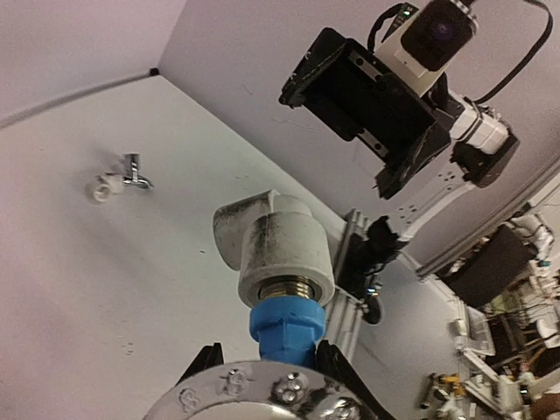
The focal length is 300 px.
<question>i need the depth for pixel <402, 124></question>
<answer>Maybe 8.2 in.</answer>
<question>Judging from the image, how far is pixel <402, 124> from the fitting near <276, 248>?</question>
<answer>I get 6.3 in.</answer>
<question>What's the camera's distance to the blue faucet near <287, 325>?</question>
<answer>Looks like 3.6 in.</answer>
